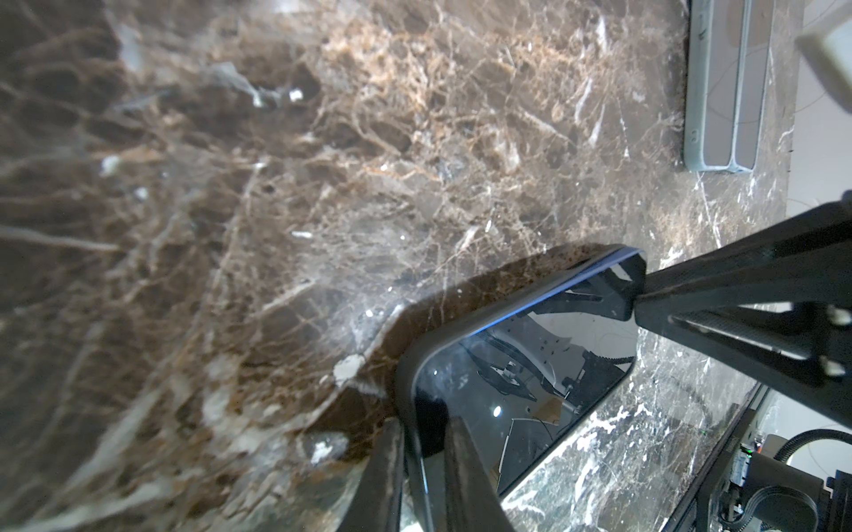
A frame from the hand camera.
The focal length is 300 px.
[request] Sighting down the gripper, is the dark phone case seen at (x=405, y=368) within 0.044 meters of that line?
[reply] yes
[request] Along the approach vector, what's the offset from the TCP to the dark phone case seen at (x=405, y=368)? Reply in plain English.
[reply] 0.008 meters more.
